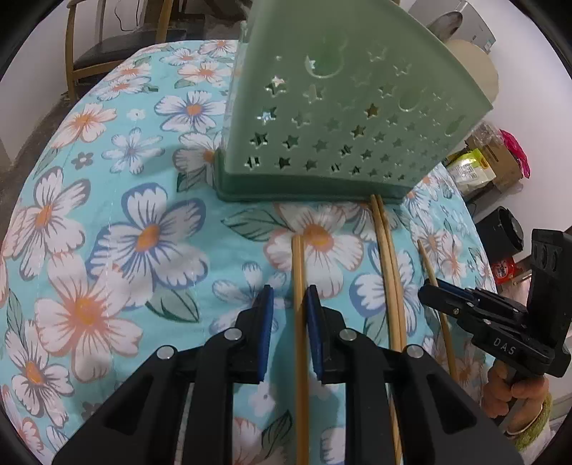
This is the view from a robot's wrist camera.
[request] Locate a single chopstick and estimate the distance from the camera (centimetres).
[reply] x=434, y=282, 15.7 cm
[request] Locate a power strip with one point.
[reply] I can't see the power strip here.
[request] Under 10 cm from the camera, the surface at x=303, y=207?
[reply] Nope
